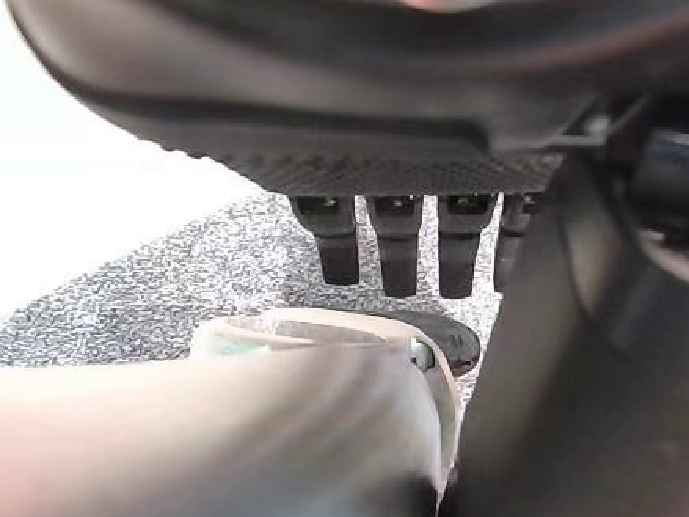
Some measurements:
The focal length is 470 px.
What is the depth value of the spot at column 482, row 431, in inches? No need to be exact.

3 inches, roughly.

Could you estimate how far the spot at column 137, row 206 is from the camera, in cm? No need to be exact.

The spot at column 137, row 206 sits about 50 centimetres away.

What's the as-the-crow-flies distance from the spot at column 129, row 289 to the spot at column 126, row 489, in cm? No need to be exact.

Close to 45 centimetres.

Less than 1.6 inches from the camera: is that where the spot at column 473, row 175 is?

no

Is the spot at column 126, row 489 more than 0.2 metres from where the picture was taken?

no

